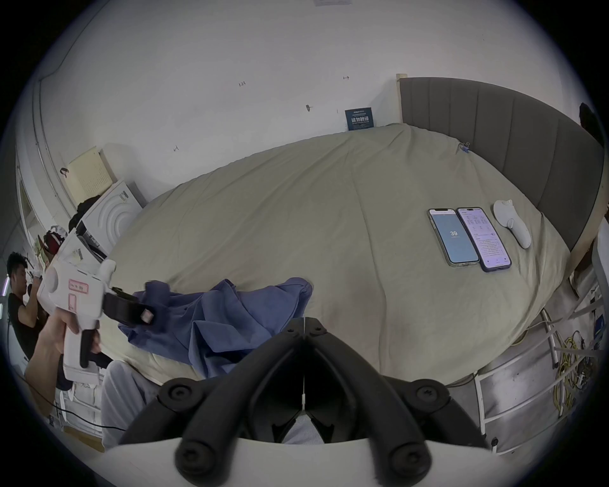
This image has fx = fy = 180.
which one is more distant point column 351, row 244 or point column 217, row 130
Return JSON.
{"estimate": "point column 217, row 130"}

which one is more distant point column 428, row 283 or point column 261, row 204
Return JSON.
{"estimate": "point column 261, row 204"}

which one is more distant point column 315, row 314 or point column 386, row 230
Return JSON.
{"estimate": "point column 386, row 230"}

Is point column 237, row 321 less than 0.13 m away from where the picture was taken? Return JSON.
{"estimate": false}

